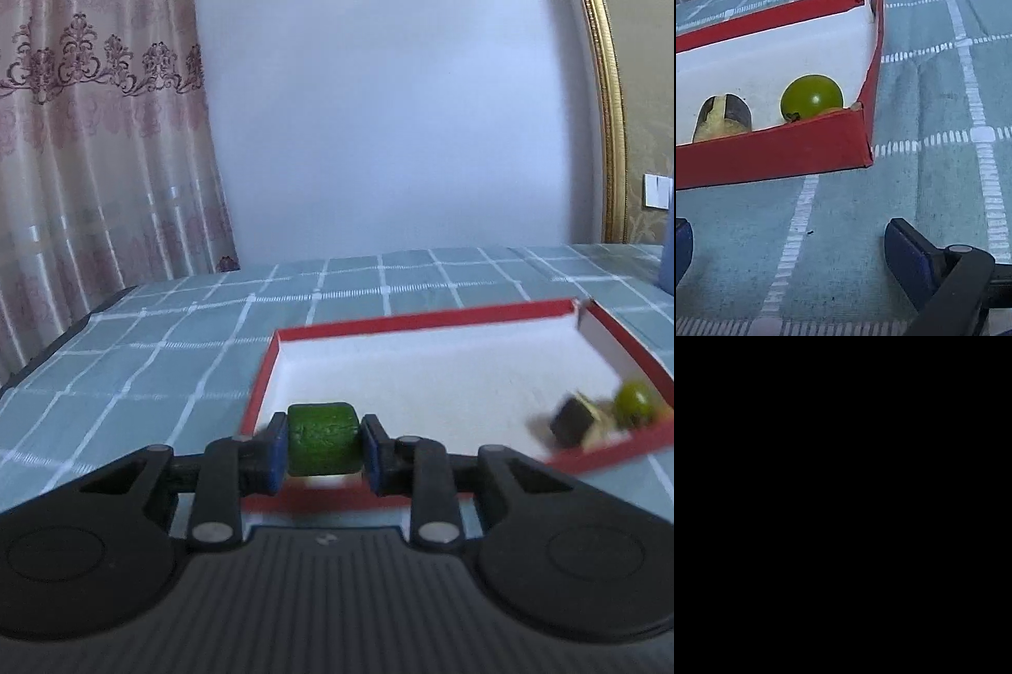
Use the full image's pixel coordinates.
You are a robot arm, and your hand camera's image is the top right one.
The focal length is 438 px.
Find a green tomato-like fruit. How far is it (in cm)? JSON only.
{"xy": [812, 97], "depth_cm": 23.8}
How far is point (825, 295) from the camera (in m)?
0.160
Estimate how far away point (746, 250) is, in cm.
19.6
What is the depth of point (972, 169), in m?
0.189
